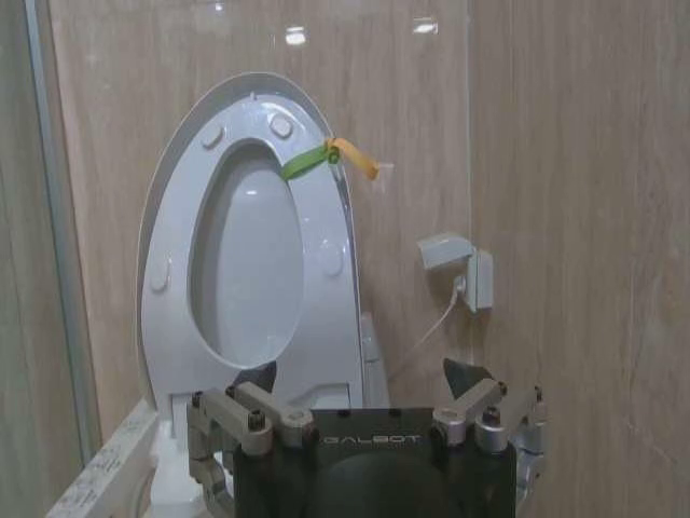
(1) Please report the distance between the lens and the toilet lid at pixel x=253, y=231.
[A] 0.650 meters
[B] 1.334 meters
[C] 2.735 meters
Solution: A
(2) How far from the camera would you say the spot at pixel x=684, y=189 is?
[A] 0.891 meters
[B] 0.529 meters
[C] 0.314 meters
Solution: C
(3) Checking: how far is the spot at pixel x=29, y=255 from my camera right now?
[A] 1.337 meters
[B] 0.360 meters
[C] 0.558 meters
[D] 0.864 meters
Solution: D
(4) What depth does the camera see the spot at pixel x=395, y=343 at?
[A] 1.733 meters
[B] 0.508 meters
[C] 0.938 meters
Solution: C
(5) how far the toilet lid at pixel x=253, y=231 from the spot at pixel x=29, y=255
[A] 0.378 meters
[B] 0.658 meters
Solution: B
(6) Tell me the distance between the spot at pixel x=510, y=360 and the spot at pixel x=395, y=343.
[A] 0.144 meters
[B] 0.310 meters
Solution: B
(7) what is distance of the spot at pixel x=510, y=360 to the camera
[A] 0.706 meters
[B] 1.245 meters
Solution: A
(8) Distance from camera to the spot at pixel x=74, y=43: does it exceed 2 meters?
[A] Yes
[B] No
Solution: B
